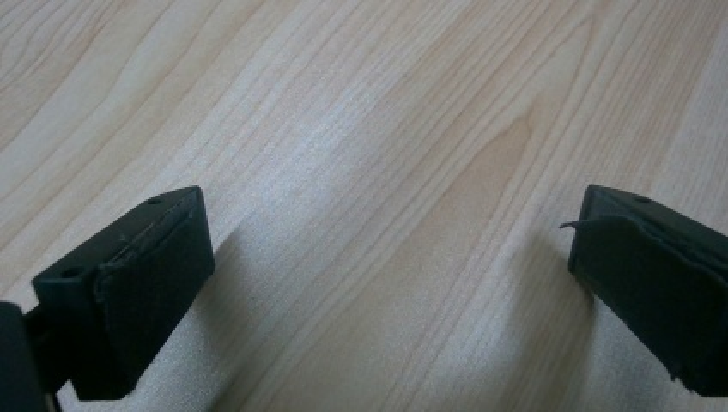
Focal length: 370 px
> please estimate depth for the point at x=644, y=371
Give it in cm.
About 8.6 centimetres.
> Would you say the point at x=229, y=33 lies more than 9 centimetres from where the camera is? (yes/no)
Yes
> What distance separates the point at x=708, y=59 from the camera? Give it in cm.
It's roughly 12.4 centimetres from the lens.
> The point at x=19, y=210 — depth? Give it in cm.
Roughly 10.1 centimetres from the viewpoint.
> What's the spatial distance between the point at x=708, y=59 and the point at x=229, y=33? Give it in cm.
Around 16.2 centimetres.
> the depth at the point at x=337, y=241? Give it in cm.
9.8 centimetres.
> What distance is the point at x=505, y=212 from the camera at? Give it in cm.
It's 10.2 centimetres away.
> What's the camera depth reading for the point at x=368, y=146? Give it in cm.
The depth is 11.0 centimetres.
